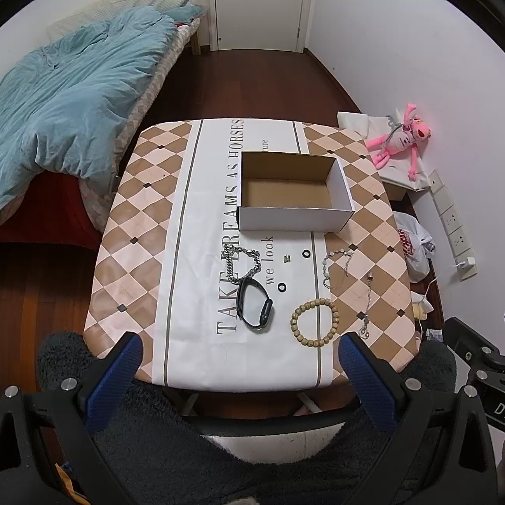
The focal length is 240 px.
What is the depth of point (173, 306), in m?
0.350
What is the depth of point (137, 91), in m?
0.528
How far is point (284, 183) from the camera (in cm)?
43.1
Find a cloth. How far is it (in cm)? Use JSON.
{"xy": [162, 462], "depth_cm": 19.8}
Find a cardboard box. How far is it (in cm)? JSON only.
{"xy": [288, 192], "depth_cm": 42.4}
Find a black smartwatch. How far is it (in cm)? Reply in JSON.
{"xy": [266, 311], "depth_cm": 32.8}
